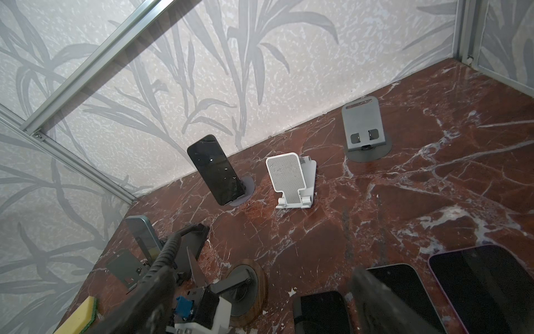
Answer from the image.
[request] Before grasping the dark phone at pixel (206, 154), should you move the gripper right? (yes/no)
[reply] no
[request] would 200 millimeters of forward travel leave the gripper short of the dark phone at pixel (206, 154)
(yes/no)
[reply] yes
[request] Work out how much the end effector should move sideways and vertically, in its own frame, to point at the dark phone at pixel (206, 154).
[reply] 111 millimeters left and 72 millimeters down
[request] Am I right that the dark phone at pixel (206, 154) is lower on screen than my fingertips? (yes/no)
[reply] no
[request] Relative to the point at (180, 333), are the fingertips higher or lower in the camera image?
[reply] higher
